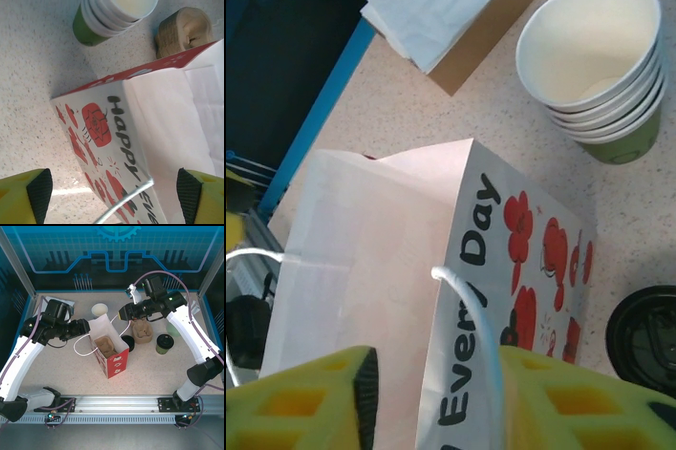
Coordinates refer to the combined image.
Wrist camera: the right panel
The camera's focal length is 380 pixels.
tcp to the loose black lid seen at x=672, y=346 along the approach axis, how far
Report lengths in m. No need to be exact.
Answer: About 0.15 meters
is the loose black lid seen at x=672, y=346 on the gripper's right side
Answer: Yep
